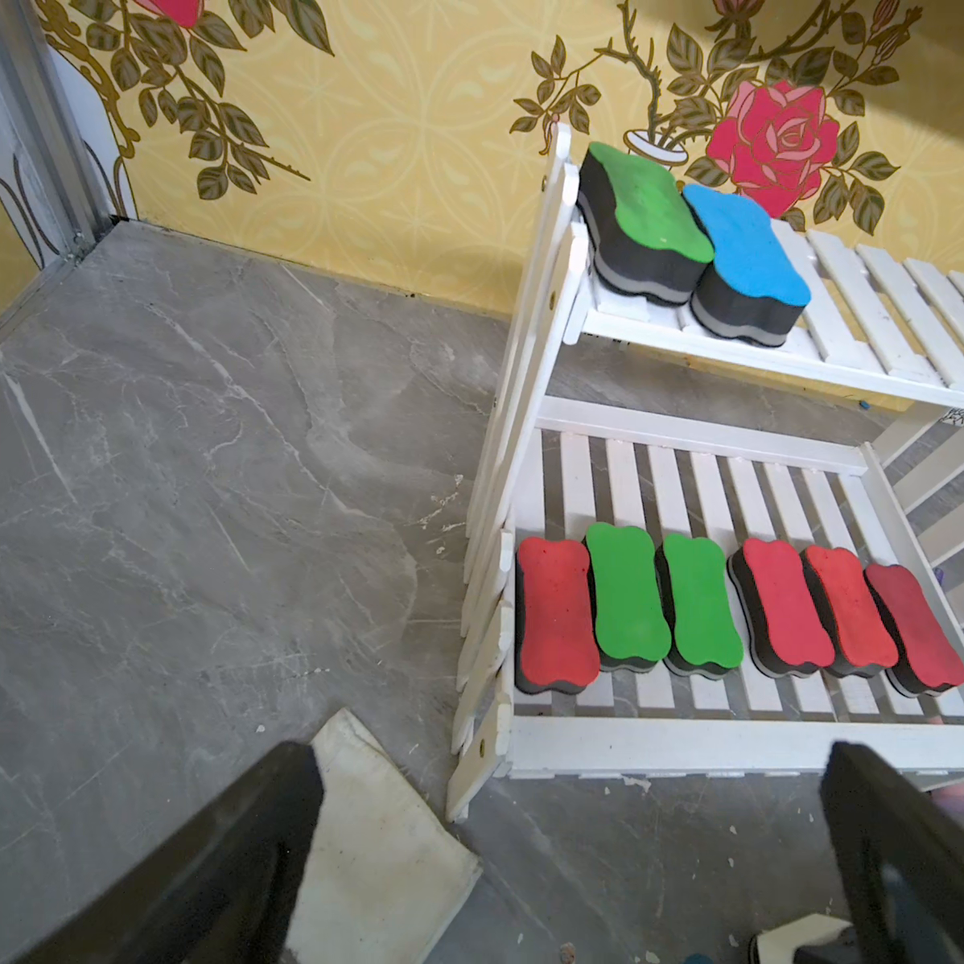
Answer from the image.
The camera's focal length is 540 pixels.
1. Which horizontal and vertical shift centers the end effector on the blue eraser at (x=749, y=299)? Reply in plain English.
Slide 6.4 cm right and 5.3 cm up.
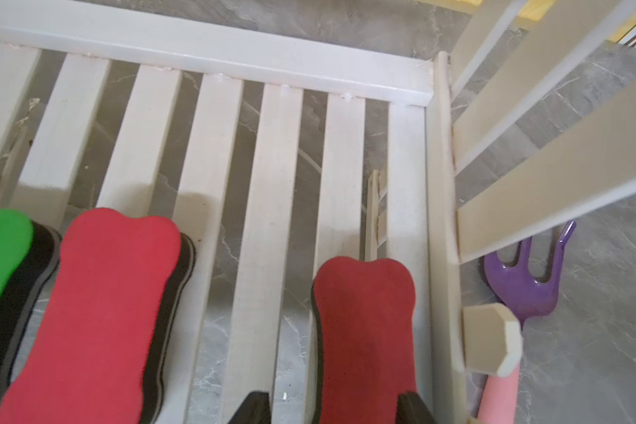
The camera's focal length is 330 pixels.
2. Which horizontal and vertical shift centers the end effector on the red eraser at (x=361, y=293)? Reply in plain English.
Slide 1.2 cm right and 1.4 cm up.
